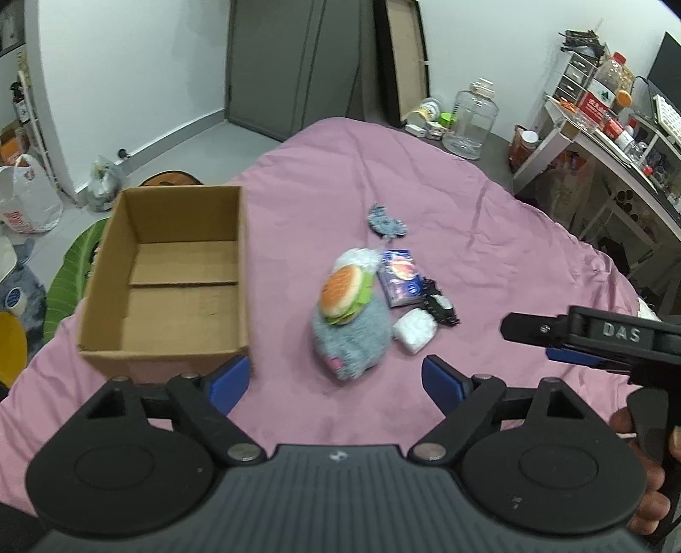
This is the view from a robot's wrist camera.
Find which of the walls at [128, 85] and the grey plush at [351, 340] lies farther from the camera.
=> walls
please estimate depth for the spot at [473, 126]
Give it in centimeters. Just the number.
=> 68.1
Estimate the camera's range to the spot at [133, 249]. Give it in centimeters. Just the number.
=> 32.6
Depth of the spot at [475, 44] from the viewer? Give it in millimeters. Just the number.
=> 745
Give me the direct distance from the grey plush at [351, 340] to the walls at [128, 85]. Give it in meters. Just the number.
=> 1.281
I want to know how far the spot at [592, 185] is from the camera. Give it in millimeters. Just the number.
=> 714
